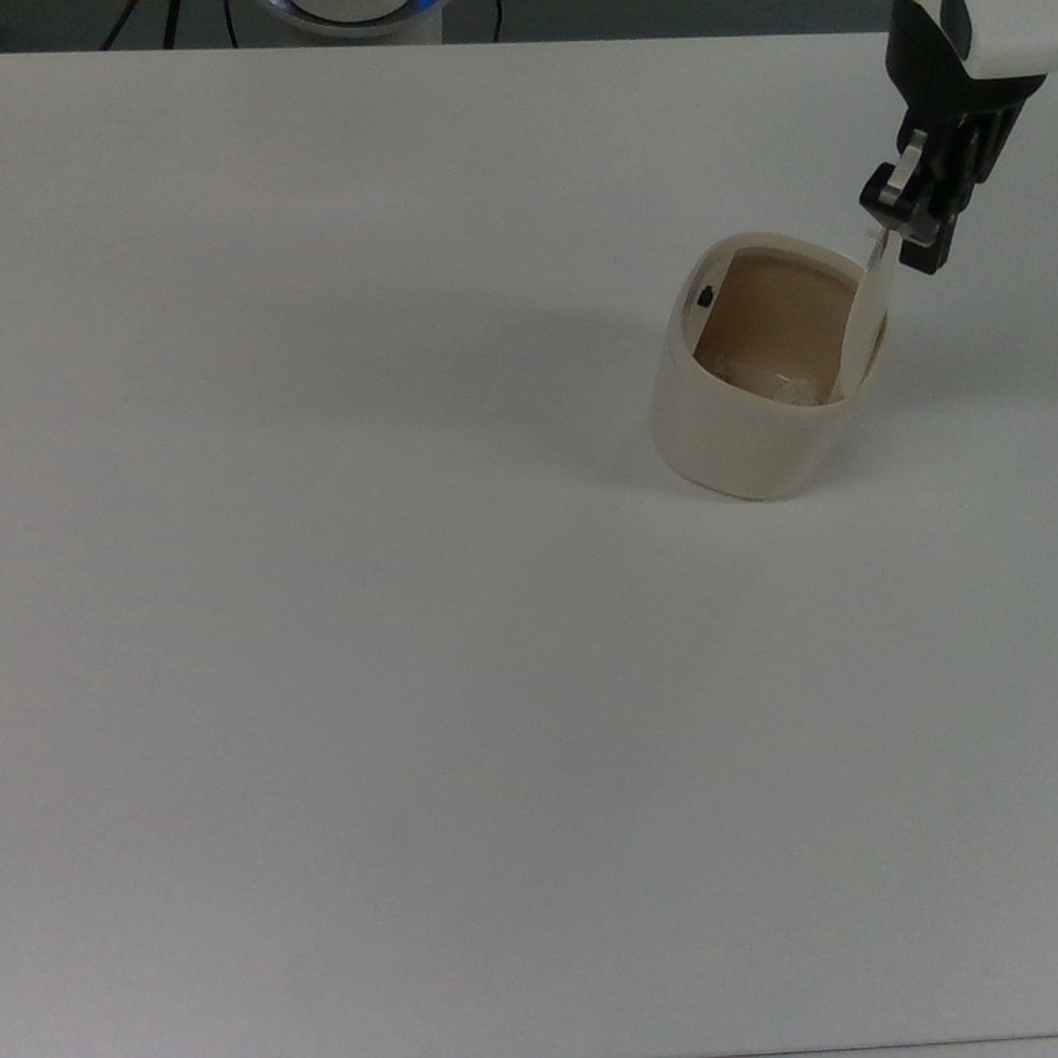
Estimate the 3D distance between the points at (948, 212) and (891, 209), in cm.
5.9
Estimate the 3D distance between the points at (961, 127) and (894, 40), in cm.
5.7
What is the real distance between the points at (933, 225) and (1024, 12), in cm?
16.8
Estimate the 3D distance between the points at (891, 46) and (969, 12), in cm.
9.6
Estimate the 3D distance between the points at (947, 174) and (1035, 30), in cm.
14.2
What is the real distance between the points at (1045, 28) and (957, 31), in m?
0.037
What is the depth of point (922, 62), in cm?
60.2
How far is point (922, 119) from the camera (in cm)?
62.3
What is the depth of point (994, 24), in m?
0.521
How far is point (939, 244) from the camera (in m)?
0.707
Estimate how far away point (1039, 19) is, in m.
0.519
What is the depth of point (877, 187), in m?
0.641
